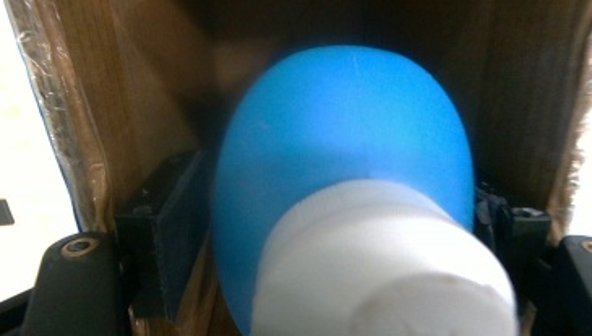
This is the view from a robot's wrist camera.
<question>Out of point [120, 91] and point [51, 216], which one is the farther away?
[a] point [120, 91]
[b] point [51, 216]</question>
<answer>b</answer>
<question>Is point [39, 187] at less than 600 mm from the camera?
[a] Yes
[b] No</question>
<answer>a</answer>
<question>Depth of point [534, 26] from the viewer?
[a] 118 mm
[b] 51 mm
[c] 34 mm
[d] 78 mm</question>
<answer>d</answer>
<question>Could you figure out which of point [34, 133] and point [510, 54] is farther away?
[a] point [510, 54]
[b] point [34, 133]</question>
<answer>b</answer>
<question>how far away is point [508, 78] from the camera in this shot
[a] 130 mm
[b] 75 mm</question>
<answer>b</answer>
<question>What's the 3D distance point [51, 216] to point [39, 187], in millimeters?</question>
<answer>25 mm.</answer>
